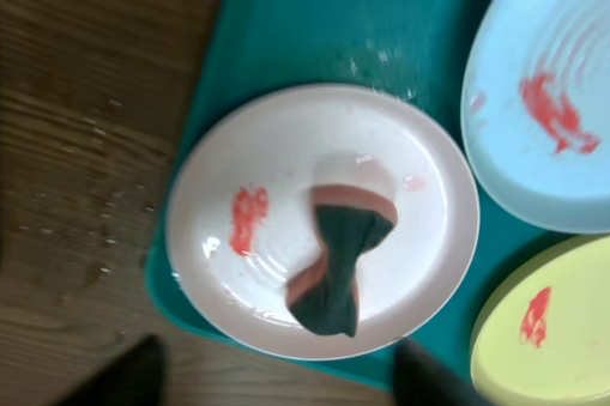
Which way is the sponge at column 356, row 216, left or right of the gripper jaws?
right
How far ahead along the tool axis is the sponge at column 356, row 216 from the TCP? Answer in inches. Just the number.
5.0
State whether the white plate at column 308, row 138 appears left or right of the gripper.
right
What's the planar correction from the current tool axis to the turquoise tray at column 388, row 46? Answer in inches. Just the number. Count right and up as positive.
2.3, 2.5
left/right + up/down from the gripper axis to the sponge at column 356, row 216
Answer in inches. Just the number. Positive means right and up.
1.7, -0.9
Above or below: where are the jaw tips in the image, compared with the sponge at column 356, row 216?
below
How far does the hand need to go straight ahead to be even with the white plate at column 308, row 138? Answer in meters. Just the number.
0.151
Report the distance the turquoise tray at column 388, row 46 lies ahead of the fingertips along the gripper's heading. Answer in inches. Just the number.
6.2
